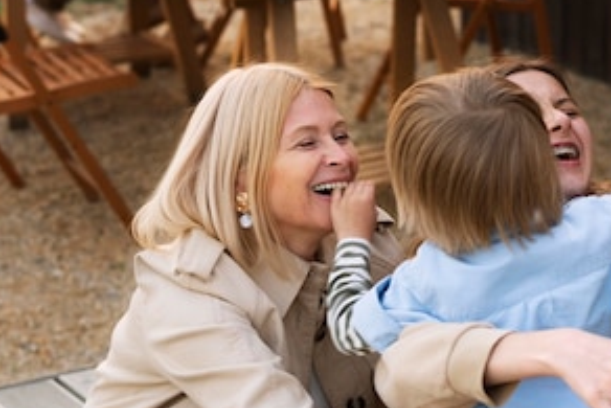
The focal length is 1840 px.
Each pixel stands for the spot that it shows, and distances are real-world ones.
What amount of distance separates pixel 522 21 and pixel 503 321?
5.70m

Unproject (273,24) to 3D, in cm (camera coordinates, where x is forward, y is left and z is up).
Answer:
(539, 10, 53)

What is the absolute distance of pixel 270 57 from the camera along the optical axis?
5434 millimetres

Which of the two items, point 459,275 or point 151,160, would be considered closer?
point 459,275

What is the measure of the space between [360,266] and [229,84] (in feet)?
1.16

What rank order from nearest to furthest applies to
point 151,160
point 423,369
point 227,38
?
point 423,369
point 151,160
point 227,38

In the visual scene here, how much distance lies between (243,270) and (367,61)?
5.42 meters

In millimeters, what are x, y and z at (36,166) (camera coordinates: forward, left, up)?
(6826, 999, 140)

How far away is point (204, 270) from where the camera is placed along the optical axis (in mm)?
2577

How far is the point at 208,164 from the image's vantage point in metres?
2.63

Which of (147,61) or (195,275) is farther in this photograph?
(147,61)

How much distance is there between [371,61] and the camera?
26.2 ft

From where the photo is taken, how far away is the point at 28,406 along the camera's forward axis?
159 inches

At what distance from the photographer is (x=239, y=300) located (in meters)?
2.59

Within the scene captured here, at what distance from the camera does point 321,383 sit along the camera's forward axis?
9.06 ft

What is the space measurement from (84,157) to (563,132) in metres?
3.43

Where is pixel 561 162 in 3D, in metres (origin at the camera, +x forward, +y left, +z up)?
(2.66, -0.37, 0.06)

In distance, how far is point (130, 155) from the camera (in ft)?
22.5

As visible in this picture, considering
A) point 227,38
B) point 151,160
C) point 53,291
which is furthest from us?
point 227,38

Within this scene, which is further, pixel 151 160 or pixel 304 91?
pixel 151 160

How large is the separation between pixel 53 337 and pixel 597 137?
2.38m

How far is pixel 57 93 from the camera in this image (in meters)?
5.78

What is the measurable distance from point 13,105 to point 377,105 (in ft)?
6.62
